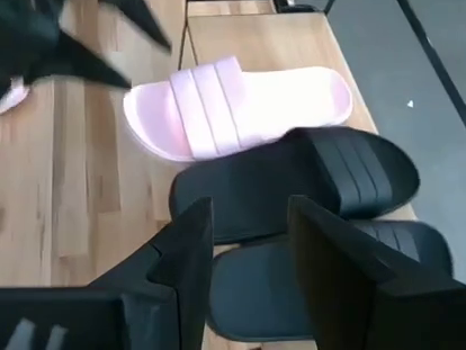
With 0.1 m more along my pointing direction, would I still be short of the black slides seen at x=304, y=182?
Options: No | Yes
Yes
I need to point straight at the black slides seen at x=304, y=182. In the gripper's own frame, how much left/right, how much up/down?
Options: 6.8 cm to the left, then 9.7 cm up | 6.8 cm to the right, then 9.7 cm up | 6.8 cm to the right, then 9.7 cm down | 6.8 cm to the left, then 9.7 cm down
6.8 cm to the right, then 9.7 cm down
